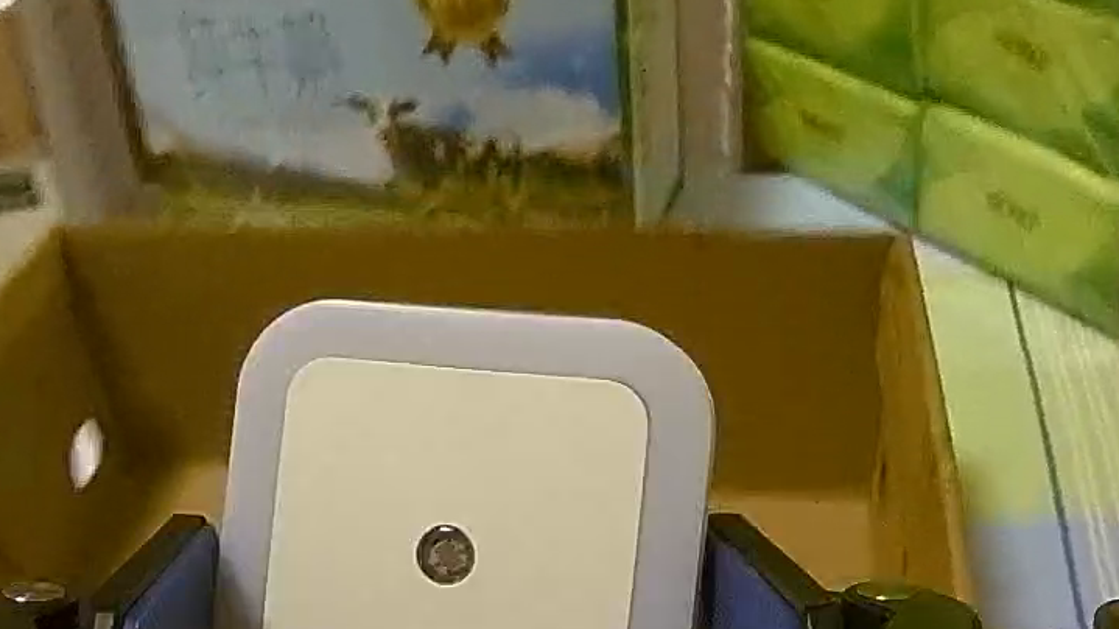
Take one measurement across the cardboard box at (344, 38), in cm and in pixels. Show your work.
True span ≈ 28.5 cm
Edges: (122, 43), (674, 33)
Span in pixels = √((674 - 122)² + (43 - 33)²) = 552 px
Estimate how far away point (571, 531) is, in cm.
12.4
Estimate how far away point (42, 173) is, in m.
0.587
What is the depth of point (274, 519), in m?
0.131
